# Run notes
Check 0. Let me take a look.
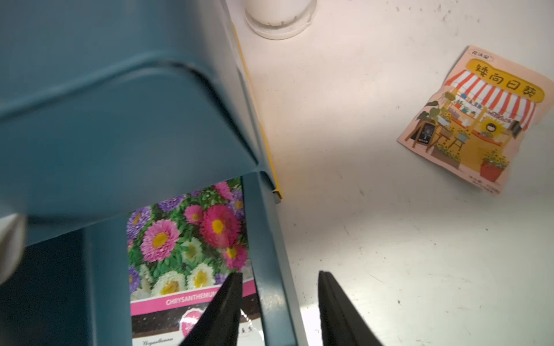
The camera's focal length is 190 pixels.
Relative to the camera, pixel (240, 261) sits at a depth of 0.16 metres.
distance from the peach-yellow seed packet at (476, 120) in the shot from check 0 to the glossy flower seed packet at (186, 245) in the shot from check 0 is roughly 0.36 metres
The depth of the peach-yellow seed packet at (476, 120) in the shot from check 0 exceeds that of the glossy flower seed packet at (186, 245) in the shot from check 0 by 0.08 metres.
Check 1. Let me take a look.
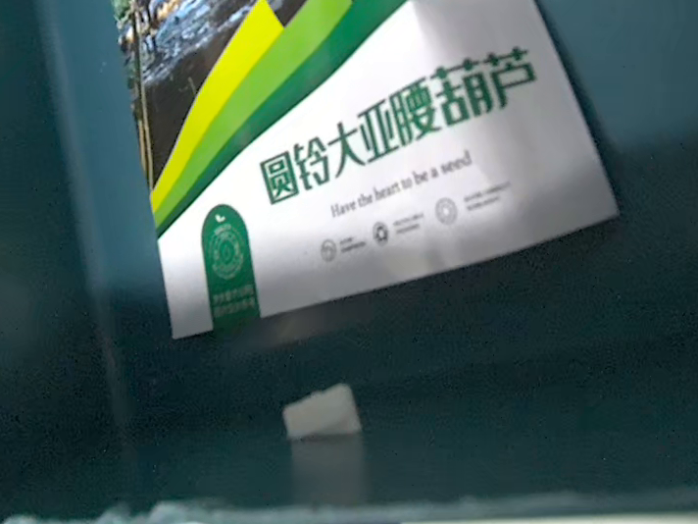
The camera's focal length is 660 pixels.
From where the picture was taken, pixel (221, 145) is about 0.15 metres away.
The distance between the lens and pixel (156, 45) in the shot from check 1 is 0.15 metres.
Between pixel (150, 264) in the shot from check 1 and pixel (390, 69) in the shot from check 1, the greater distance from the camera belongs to pixel (150, 264) in the shot from check 1.
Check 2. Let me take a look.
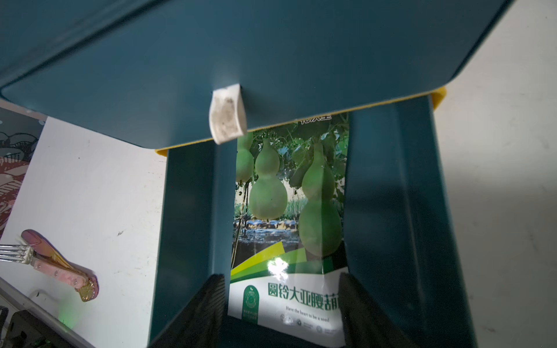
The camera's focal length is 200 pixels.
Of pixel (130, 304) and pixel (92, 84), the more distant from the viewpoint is pixel (130, 304).
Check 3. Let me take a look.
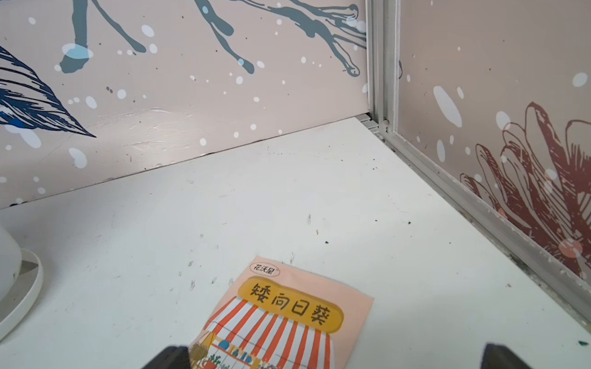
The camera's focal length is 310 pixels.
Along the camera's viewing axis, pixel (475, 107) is 0.36 metres out.
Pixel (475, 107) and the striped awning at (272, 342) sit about 0.34 metres from each other.
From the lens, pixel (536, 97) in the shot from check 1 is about 0.12 metres away.
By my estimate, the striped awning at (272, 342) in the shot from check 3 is 0.22 metres from the camera.
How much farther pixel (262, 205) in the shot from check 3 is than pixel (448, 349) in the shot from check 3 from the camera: 0.15 metres.
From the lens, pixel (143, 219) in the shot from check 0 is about 0.18 metres away.
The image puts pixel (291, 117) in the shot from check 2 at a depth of 0.10 metres.
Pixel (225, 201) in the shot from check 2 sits 0.20 metres from the camera.
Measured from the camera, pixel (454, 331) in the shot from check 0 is 0.20 metres away.
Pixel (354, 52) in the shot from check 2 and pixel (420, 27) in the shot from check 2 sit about 0.02 metres from each other.
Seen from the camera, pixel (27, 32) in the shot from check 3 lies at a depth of 0.43 metres.
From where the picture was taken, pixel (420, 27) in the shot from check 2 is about 0.06 metres away.
